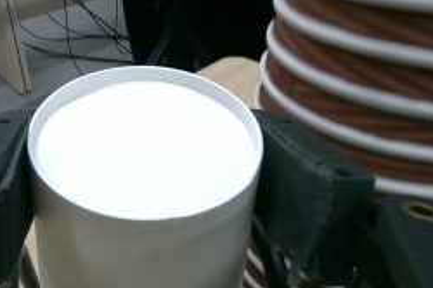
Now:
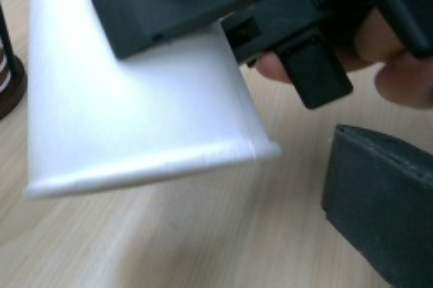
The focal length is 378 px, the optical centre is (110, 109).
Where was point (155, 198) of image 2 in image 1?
out of view
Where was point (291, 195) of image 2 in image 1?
out of view
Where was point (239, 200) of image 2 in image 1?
out of view
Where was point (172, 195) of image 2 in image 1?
out of view
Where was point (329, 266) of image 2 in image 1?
out of view
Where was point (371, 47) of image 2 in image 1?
out of view
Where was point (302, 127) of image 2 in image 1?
out of view
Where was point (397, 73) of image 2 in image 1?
out of view
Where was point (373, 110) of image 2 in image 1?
out of view
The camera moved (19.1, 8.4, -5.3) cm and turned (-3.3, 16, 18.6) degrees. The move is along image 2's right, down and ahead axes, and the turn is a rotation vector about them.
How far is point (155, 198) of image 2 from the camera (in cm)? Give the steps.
In image 1: out of view, so can't triangulate
Depth by eye ≈ 21.1 cm
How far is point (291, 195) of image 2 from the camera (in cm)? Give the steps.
In image 1: out of view, so can't triangulate
Depth by eye ≈ 20.0 cm
